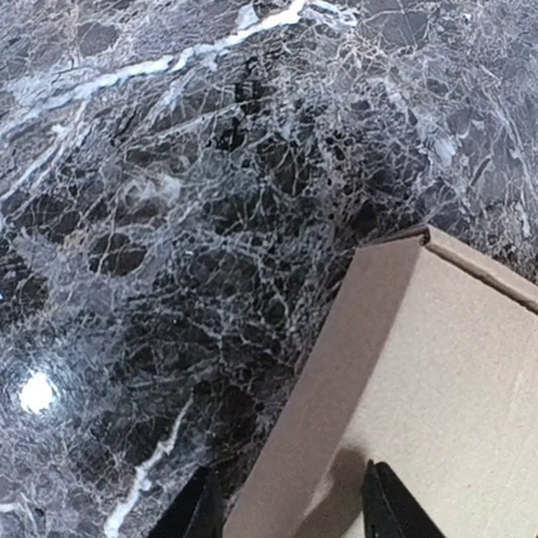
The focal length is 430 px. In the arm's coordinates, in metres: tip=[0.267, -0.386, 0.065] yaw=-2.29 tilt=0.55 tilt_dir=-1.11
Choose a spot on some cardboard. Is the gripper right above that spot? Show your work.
Cardboard: pixel (451, 373)
Going straight down, the gripper lands at: (259, 425)
Error right in the picture ≈ 0.041 m
Error up in the picture ≈ 0.024 m
Picture right, in the arm's axes = (cos(yaw), sin(yaw)) = (cos(-2.29), sin(-2.29)) = (-0.659, -0.752)
Picture up, in the arm's axes = (-sin(yaw), cos(yaw)) = (0.752, -0.659)
Move = error right * picture right + error up * picture up = 0.041 * (-0.659, -0.752) + 0.024 * (0.752, -0.659) = (-0.009, -0.047) m
Goal = tip + move = (0.267, -0.386) + (-0.009, -0.047) = (0.258, -0.433) m
Distance to move = sqrt((-0.009)^2 + (-0.047)^2) = 0.048 m
Lined up (within 0.02 m)? 0.048 >= 0.02, so no
